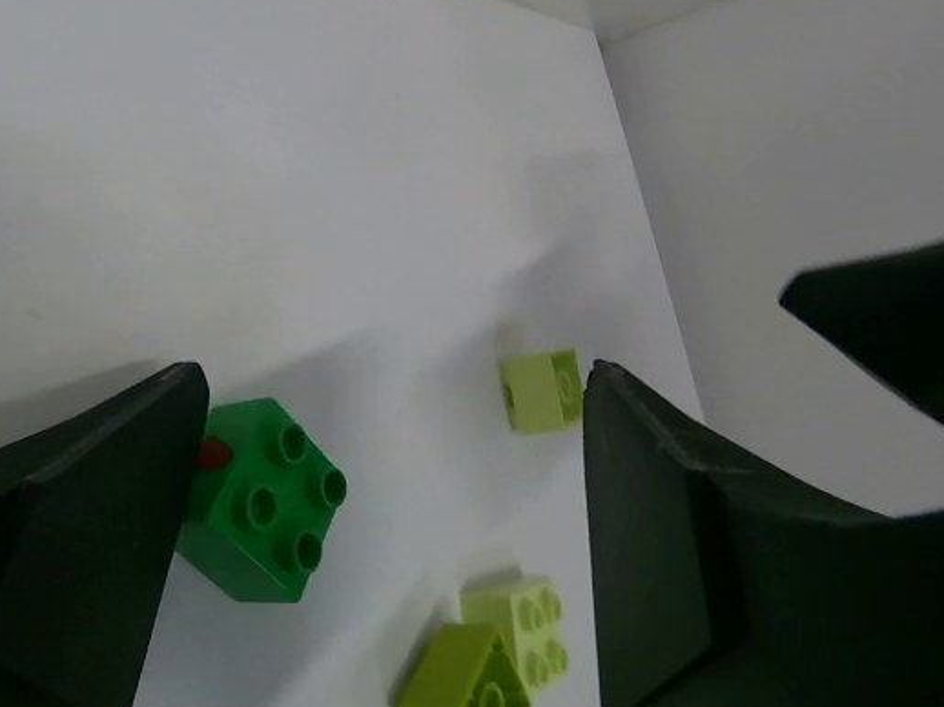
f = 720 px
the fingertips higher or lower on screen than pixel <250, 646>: Higher
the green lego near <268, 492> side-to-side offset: Left: 2cm
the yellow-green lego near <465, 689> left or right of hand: Right
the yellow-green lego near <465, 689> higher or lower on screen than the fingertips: Lower
